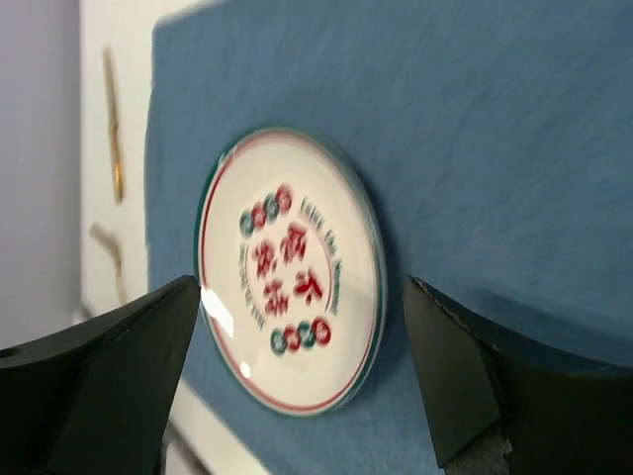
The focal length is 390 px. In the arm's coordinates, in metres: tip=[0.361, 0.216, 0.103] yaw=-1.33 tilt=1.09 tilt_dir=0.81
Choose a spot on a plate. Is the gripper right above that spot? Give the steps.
Plate: at (291, 272)
Where the gripper would land: (413, 270)
Offset right in the image: about -0.099 m
Offset up in the image: about -0.010 m
Image right, in the arm's axes = (cos(yaw), sin(yaw)) = (cos(-1.33), sin(-1.33)) = (0.238, -0.971)
Image up, in the arm's axes = (-sin(yaw), cos(yaw)) = (0.971, 0.238)
Move = offset right * image right + offset up * image up = -0.099 * (0.238, -0.971) + (-0.010) * (0.971, 0.238) = (-0.033, 0.094) m
New position = tip + move = (0.361, 0.216) + (-0.033, 0.094) = (0.328, 0.310) m
Distance to move = sqrt((-0.033)^2 + 0.094^2) = 0.100 m
Lined up (within 0.02 m)? 0.100 >= 0.02, so no
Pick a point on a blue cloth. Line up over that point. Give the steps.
Blue cloth: at (480, 116)
Where the gripper would land: (413, 270)
Offset right in the image: about 0.035 m
Offset up in the image: about 0.075 m
Image right, in the arm's axes = (cos(yaw), sin(yaw)) = (cos(-1.33), sin(-1.33)) = (0.238, -0.971)
Image up, in the arm's axes = (-sin(yaw), cos(yaw)) = (0.971, 0.238)
Move = offset right * image right + offset up * image up = 0.035 * (0.238, -0.971) + 0.075 * (0.971, 0.238) = (0.081, -0.016) m
New position = tip + move = (0.361, 0.216) + (0.081, -0.016) = (0.442, 0.200) m
Distance to move = sqrt(0.081^2 + (-0.016)^2) = 0.083 m
Lined up before the move (within 0.02 m)? 0.083 >= 0.02, so no
